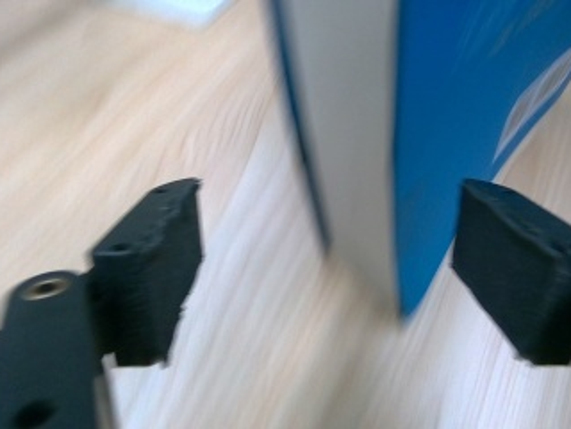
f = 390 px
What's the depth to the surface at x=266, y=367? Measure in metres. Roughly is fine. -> Close to 0.15 m.
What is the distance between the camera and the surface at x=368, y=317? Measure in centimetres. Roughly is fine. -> Somewhere near 15 cm.
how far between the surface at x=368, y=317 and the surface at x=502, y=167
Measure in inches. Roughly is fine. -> Around 4 in.
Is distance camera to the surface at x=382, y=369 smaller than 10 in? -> Yes.
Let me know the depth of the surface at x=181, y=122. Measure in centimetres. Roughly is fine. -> Around 22 cm.
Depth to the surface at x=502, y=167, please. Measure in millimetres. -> Roughly 186 mm from the viewpoint.
